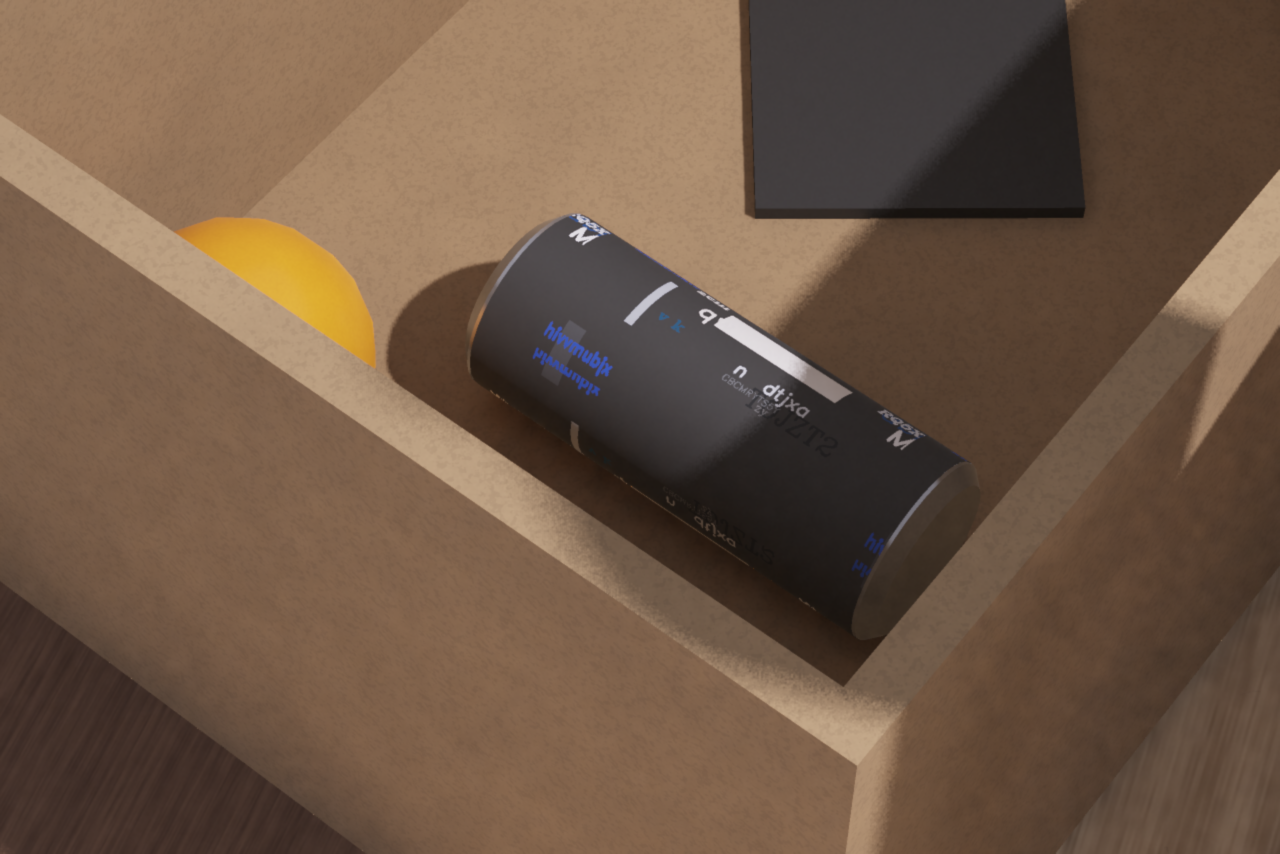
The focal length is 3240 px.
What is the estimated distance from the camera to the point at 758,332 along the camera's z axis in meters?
0.83

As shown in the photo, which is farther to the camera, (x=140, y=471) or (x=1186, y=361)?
(x=140, y=471)

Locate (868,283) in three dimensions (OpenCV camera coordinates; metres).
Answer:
(0.063, -0.040, 0.898)

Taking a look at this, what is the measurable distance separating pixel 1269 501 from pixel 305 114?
29.4 centimetres

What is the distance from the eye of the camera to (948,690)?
0.61 meters

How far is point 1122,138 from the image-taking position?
92.5 cm

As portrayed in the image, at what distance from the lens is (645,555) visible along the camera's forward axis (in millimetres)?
602

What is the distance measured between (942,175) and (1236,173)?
0.277 feet

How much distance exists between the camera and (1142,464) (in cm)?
63.9

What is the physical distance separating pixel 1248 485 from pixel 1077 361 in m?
0.14

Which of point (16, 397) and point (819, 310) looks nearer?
point (16, 397)

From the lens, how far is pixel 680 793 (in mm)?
643

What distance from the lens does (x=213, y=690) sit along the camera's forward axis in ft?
2.61

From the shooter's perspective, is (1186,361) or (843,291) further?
(843,291)

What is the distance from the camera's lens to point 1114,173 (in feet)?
3.01

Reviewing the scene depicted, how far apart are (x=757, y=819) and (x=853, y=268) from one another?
0.988ft

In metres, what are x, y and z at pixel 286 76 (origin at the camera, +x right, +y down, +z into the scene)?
(-0.097, -0.096, 0.886)

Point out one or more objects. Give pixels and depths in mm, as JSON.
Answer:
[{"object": "can", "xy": [721, 423], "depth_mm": 814}]
